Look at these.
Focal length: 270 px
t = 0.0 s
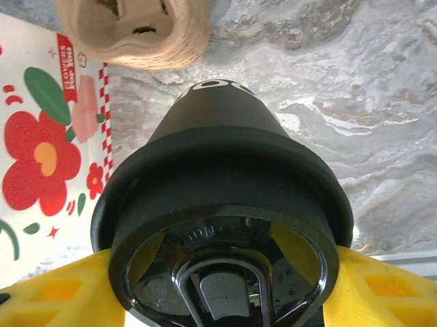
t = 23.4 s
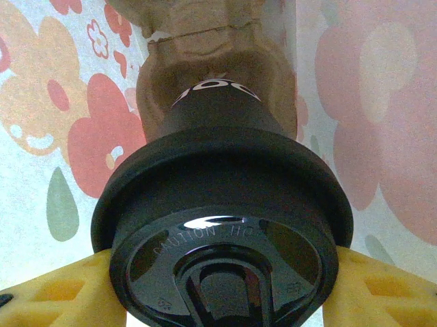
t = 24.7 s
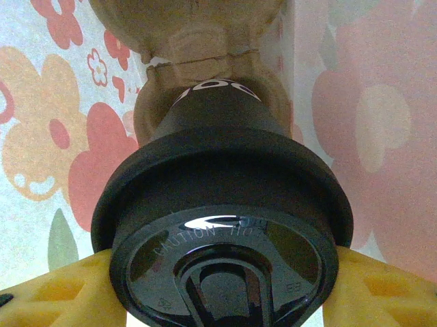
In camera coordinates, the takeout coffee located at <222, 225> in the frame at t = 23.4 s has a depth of 6.7cm.
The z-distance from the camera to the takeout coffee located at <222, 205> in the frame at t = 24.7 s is 6.2cm.
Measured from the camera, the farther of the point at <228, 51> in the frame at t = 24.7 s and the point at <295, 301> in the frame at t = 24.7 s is the point at <228, 51> in the frame at t = 24.7 s.
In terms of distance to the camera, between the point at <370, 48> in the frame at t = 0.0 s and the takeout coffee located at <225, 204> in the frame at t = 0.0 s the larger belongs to the point at <370, 48> in the frame at t = 0.0 s.
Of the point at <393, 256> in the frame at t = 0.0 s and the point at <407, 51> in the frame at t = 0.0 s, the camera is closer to the point at <407, 51> in the frame at t = 0.0 s.
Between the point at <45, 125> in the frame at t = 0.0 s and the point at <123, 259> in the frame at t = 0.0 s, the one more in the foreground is the point at <123, 259> in the frame at t = 0.0 s.
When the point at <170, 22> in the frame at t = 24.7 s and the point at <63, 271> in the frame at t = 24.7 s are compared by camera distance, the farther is the point at <170, 22> in the frame at t = 24.7 s.
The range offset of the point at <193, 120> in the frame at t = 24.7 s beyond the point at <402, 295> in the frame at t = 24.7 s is 3.0cm.
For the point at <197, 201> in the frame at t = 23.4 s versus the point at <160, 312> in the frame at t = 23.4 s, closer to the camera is the point at <197, 201> in the frame at t = 23.4 s.
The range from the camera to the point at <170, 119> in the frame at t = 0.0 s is 10.5cm.
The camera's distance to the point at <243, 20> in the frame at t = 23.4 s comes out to 15.3cm.
